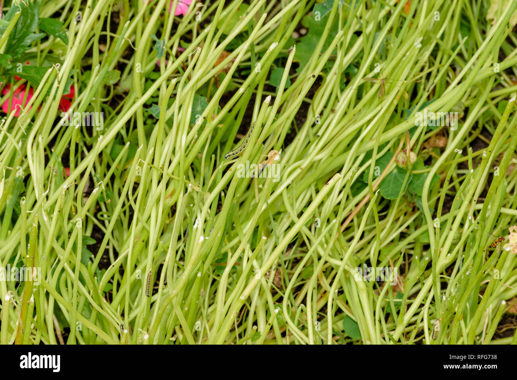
<question>How wide is the striped caterpillar @ (240,147) from the gripper's point of view? I need it in m.</question>
<answer>0.005</answer>
<question>Okay, and how long is the striped caterpillar @ (240,147)? I need it in m.</question>
<answer>0.035</answer>
